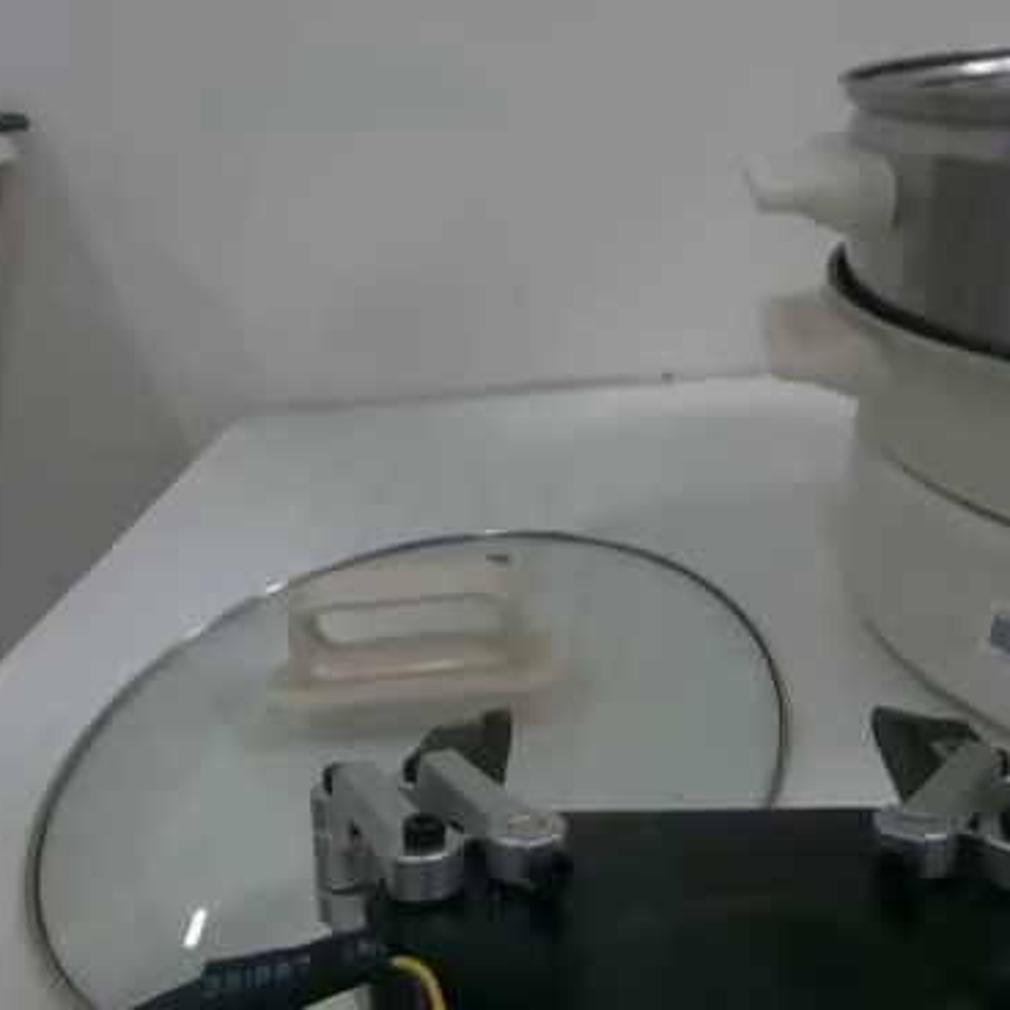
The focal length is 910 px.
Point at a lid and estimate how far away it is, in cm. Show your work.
Position in the image: (196, 794)
Endpoints: (31, 850), (750, 620)
Size in pixels = sqrt((750 - 31)**2 + (850 - 620)**2) = 755 px
Real size ~ 29.8 cm
Distance from the camera = focal length * real size / size in pixels = 910 * 29.8 / 755 = 35.9 cm
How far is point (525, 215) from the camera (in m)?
0.63
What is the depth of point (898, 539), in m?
0.34
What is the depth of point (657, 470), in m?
0.57
